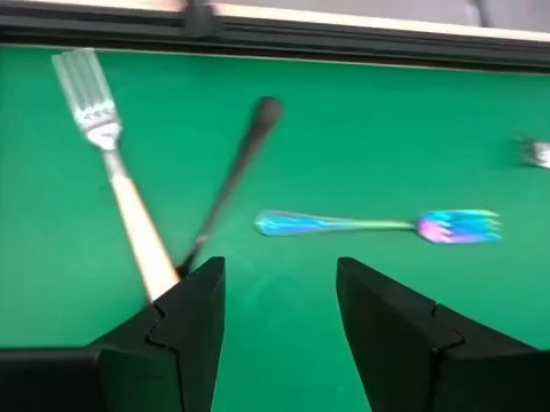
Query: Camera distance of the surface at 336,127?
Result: 29.6 centimetres
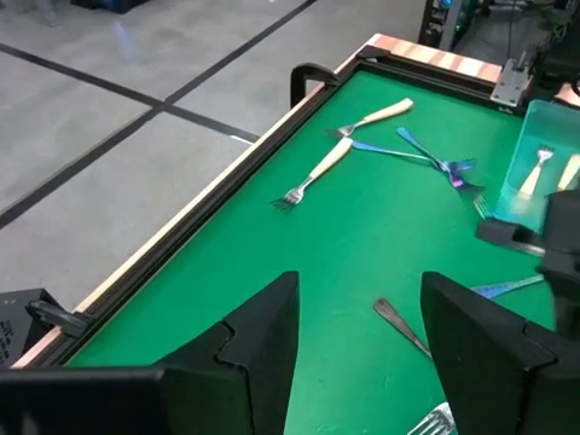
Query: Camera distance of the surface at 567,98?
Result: 71.1 centimetres
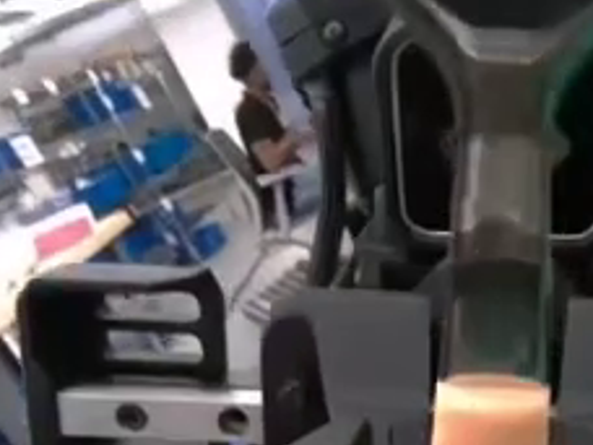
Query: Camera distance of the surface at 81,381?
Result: 18.5 centimetres
